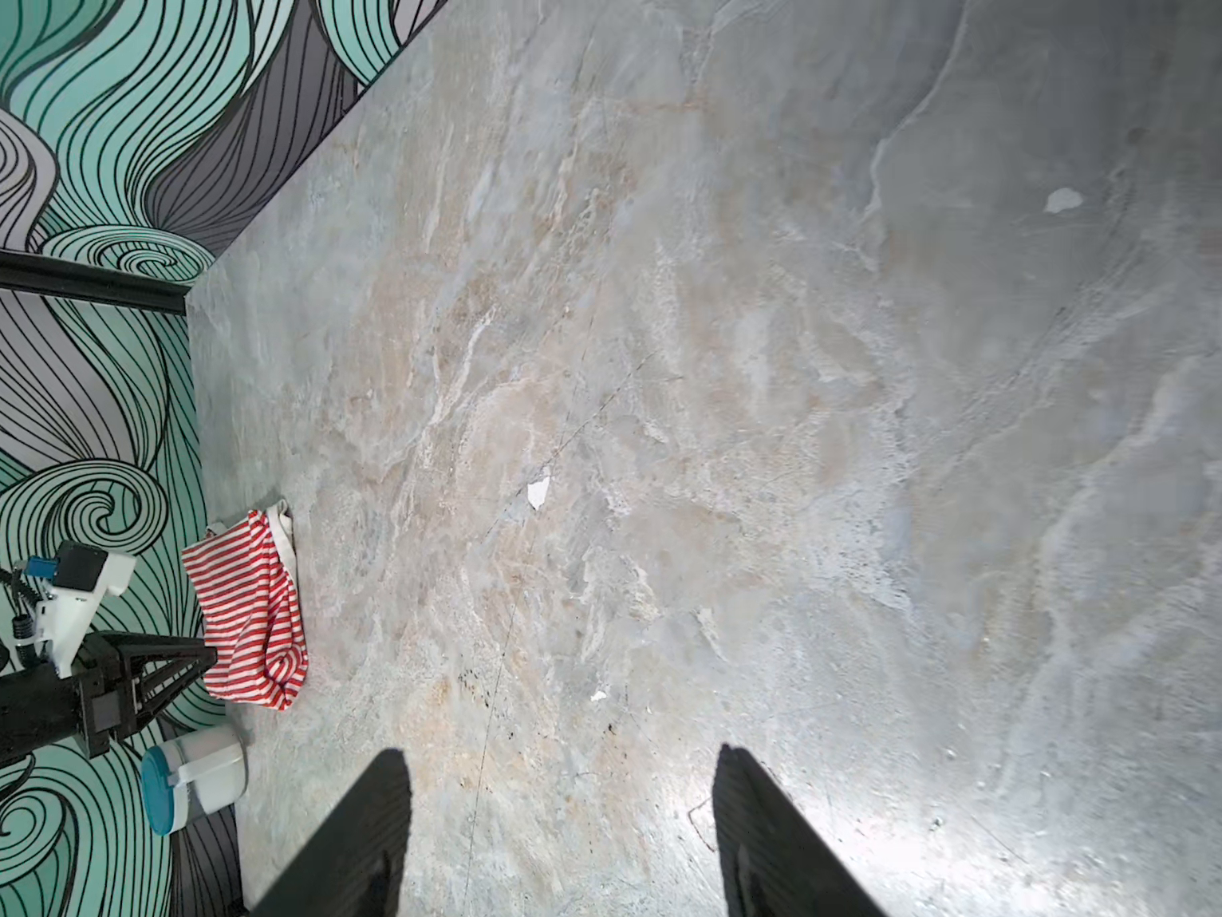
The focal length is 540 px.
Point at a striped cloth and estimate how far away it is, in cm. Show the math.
Location: (247, 593)
Edge pixels: (231, 529), (262, 703)
Size in the image = √((262 - 231)² + (703 - 529)²) = 177 px
True size ≈ 16.8 cm
Distance = focal length × true size / size in the image = 540 × 16.8 / 177 = 51.3 cm
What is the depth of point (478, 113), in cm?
33.9
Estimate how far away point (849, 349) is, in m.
0.213
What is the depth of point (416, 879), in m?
0.415
